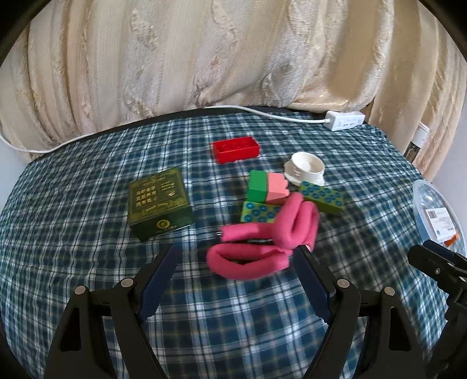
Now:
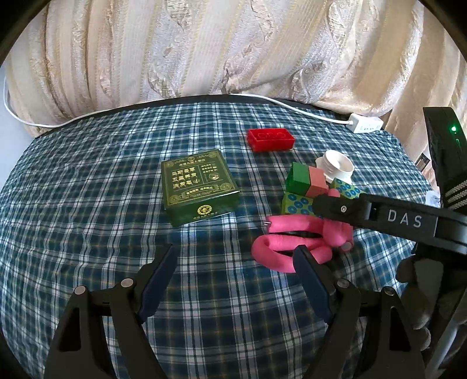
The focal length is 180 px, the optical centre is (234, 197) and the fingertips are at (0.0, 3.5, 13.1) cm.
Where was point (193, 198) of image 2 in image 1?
[150, 214]
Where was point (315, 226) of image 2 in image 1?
[266, 234]
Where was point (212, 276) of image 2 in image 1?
[172, 284]
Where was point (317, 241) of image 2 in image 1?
[274, 248]
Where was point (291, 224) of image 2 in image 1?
[241, 233]
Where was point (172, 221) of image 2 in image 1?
[138, 236]
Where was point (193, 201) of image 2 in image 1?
[151, 217]
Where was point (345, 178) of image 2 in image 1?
[315, 179]
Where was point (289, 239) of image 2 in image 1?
[243, 247]
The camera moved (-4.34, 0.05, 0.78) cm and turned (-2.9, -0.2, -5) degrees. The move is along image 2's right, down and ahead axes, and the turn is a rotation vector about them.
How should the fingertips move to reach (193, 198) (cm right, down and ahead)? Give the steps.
In image 1: (150, 214)
Lens distortion: too large to triangulate
Estimated depth ≈ 14.8 cm
Right of the camera ≈ -3.5 cm
Down from the camera ≈ 0.0 cm
From the fingertips = (right, down, depth) − fingertips = (-3.5, 0.0, 14.8) − (0.0, 3.5, 13.1) = (-3.5, -3.5, 1.7) cm
Between the fingers? no
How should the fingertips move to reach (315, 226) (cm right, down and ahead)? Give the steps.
In image 1: (266, 234)
Lens distortion: too large to triangulate
Estimated depth ≈ 15.3 cm
Right of the camera ≈ 7.4 cm
Down from the camera ≈ 2.7 cm
From the fingertips = (right, down, depth) − fingertips = (7.4, 2.7, 15.3) − (0.0, 3.5, 13.1) = (7.4, -0.8, 2.2) cm
Between the fingers? no
